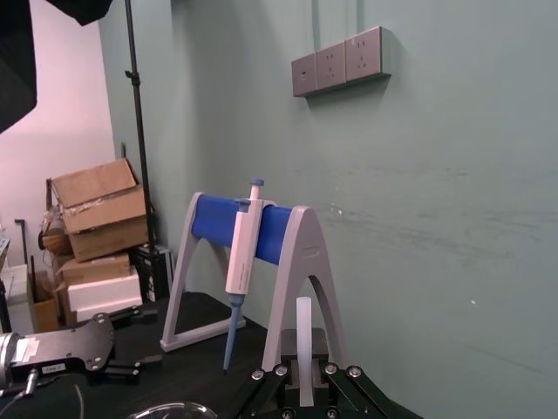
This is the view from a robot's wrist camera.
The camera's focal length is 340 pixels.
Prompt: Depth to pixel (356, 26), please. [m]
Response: 0.730

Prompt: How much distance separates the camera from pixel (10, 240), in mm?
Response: 2070

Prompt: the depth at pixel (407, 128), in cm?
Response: 66.9

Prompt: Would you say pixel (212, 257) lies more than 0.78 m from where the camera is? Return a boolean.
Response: true

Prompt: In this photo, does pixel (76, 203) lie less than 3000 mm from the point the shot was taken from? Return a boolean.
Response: true

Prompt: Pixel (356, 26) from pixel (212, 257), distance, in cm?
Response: 103.4

